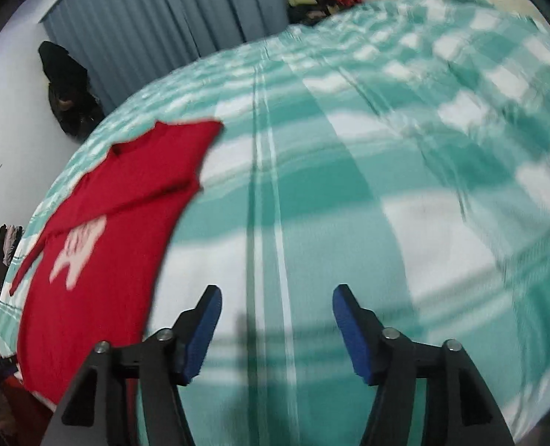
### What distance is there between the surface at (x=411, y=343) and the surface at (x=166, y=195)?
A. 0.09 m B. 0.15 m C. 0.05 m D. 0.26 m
D

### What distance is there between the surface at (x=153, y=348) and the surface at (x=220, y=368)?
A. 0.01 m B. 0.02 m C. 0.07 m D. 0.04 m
C

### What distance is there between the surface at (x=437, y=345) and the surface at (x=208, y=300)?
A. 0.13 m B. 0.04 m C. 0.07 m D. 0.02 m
A

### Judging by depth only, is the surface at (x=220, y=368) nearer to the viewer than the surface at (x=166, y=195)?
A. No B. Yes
B

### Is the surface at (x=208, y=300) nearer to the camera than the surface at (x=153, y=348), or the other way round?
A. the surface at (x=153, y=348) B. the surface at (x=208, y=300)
A

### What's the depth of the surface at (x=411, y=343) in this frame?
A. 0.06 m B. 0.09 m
A

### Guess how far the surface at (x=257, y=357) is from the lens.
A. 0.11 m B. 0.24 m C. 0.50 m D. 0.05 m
A

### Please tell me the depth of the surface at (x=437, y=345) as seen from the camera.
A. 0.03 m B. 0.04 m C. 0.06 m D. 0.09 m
D

